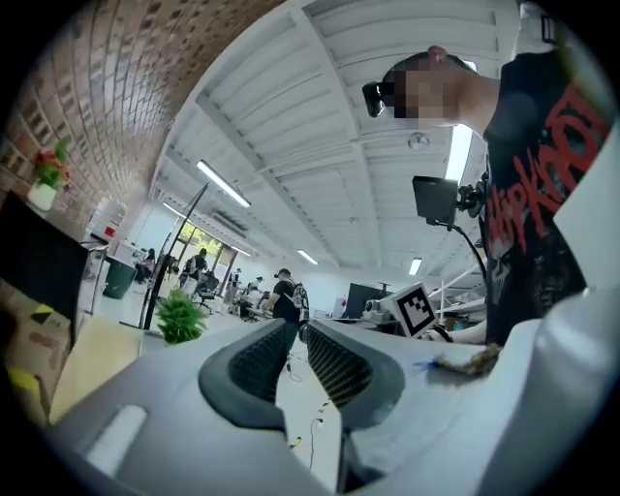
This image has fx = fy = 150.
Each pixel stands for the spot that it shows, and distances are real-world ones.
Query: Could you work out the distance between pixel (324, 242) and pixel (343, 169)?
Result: about 2.40 m
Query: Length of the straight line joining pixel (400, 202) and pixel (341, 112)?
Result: about 1.74 m
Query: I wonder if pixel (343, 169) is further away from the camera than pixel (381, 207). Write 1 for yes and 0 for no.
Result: 0
